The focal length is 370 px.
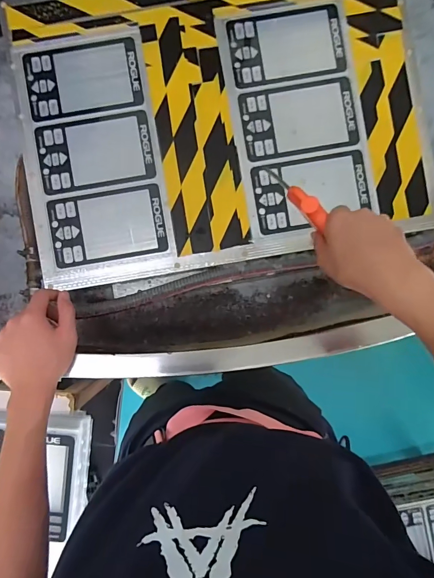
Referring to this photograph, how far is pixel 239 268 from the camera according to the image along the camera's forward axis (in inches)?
24.97

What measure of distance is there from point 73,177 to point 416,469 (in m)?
1.36

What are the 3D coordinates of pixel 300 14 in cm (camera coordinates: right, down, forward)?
(13.3, -45.6, 65.8)

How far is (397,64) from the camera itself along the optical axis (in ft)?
2.18

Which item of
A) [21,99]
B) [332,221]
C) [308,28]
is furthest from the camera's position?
[308,28]

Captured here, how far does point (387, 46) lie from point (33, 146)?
1.996ft

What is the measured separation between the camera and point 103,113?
61.6 cm

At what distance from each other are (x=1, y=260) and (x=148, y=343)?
0.37 metres

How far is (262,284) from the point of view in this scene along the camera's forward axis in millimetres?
815

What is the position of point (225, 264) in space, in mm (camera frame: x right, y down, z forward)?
(9, -40, 627)

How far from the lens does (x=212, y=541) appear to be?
255 millimetres

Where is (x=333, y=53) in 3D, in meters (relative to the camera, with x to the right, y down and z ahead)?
(0.188, -0.389, 0.657)

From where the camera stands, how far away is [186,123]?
0.63 m

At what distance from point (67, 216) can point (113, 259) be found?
10.5cm

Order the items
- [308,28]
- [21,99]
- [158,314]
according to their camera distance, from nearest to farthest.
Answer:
[21,99] → [308,28] → [158,314]

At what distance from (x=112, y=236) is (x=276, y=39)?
1.409 feet

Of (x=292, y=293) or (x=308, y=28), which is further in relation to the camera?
(x=292, y=293)

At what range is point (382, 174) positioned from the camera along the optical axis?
656mm

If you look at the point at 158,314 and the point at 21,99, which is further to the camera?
the point at 158,314

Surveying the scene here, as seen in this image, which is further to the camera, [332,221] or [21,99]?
[21,99]

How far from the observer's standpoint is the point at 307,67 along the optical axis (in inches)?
25.72

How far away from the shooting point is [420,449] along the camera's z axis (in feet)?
4.49

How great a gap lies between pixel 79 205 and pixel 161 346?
335mm
